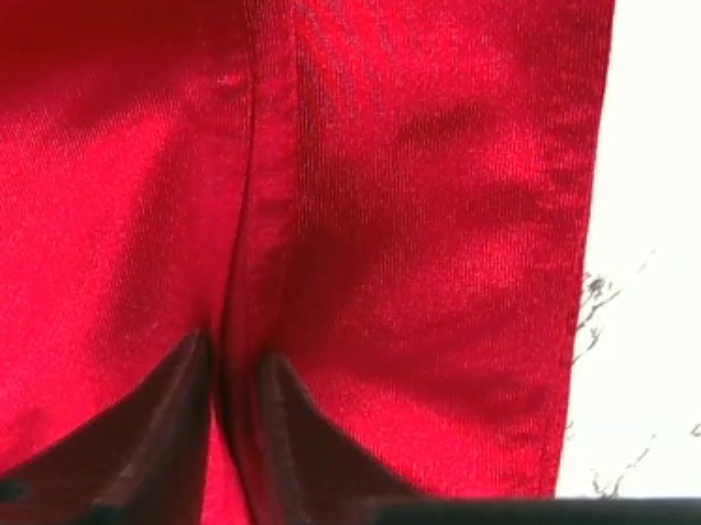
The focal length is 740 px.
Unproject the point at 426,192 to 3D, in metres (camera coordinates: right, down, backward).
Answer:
(0.014, -0.013, -0.142)

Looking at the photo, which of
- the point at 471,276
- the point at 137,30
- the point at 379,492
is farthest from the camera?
the point at 471,276

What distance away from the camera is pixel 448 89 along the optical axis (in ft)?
0.440

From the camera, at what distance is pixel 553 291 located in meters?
0.153

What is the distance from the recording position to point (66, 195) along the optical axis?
136mm

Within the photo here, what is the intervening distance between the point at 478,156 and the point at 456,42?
2.1cm

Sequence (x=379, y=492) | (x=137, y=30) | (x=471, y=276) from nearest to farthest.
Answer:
(x=379, y=492) < (x=137, y=30) < (x=471, y=276)

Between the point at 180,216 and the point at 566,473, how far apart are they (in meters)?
0.106

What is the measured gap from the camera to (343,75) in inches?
5.15

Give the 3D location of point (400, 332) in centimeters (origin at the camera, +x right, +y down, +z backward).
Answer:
(1.0, 1.4, -15.3)

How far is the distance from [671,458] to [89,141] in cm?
14.5

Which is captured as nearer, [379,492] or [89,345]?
[379,492]

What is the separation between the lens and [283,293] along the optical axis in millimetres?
146

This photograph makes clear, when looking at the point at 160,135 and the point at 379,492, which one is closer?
the point at 379,492

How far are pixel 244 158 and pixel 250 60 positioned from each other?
0.018m

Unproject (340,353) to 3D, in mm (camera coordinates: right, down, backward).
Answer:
(-2, 19, -154)

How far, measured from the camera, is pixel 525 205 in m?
0.145

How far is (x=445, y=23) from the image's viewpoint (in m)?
0.130

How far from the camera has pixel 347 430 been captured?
0.162 metres

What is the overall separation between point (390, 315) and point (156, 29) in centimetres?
7.1

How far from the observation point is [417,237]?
0.476 feet

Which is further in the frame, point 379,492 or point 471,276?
point 471,276
